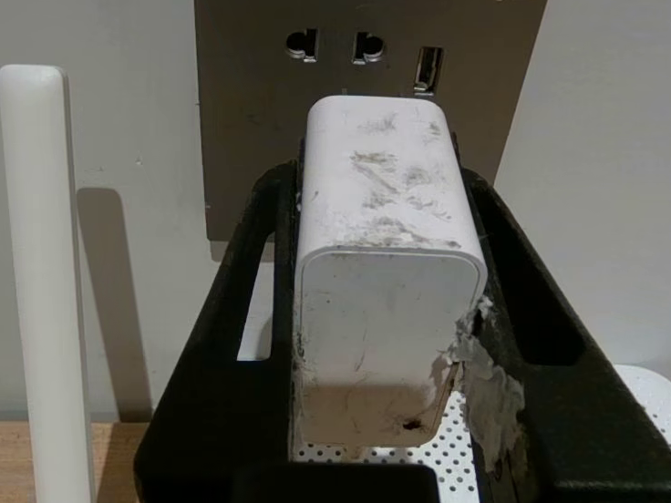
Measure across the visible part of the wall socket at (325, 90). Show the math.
Actual span: about 8.4 cm
Opposite edges: (199, 90), (520, 90)
Span in the image = 520 - 199 = 321 px
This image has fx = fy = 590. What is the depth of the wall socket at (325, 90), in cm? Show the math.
Distance = focal length * actual span / span in the image = 590 * 8.4 / 321 = 15.4 cm
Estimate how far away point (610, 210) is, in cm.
19.0
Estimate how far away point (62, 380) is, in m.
0.14
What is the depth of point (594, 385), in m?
0.08
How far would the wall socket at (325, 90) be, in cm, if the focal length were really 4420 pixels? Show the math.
Distance = focal length * actual span / span in the image = 4420 * 8.4 / 321 = 115.7 cm
